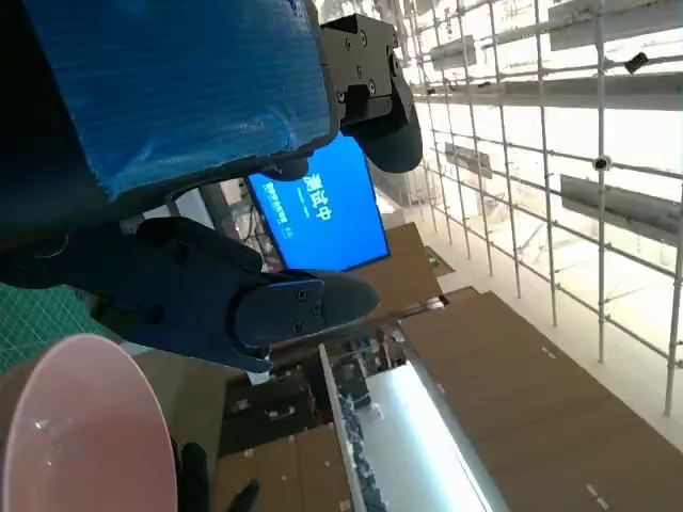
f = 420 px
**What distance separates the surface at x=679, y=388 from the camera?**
In this image, the depth of the surface at x=679, y=388 is roughly 2.7 metres.

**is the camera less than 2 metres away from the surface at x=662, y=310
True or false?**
false

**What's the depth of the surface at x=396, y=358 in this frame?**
The depth of the surface at x=396, y=358 is 3.7 metres.

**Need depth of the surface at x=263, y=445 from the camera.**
The surface at x=263, y=445 has a depth from the camera of 2.8 metres.

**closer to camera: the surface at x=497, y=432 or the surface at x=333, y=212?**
Weighing the surface at x=497, y=432 against the surface at x=333, y=212 for camera distance, the nearer is the surface at x=333, y=212.

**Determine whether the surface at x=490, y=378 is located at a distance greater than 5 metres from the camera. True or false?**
false

